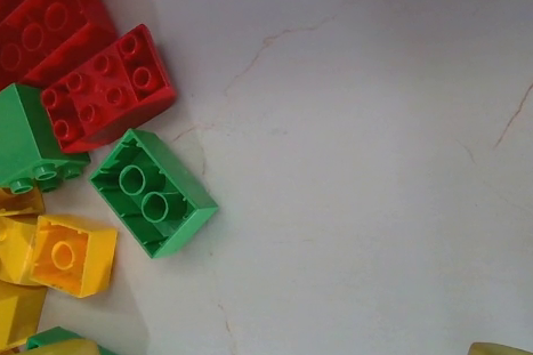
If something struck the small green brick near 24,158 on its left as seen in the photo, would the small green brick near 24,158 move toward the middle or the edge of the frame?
The middle
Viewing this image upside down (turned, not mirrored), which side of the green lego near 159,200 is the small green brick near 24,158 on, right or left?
Right
